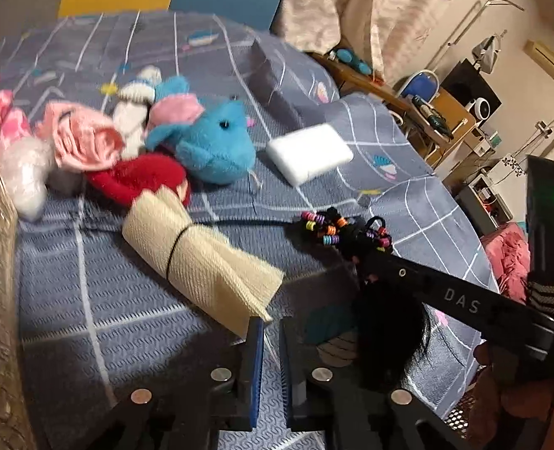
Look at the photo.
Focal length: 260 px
Operator: Which one is deeper in the image, the surface at (268, 135) or the surface at (172, 331)?
Robot: the surface at (268, 135)
Operator: How much distance lies between the surface at (287, 177) and the surface at (74, 330), point to point?
Robot: ~23 centimeters
Operator: The surface at (63, 168) to the surface at (445, 285), how far?
Robot: ~23 centimeters
Operator: how about the surface at (242, 75), is it farther than 58 centimeters from the camera
True or false?
Robot: false
Operator: Is the surface at (445, 285) further back in the scene than the surface at (287, 177)? True or false?
Robot: false
Operator: Depth estimate for the surface at (74, 330), please.
Robot: ~11 centimeters
Operator: The surface at (63, 168) — depth?
Robot: ~12 centimeters
Operator: From the surface at (242, 75), how far is the surface at (172, 331)?
Robot: ~44 centimeters
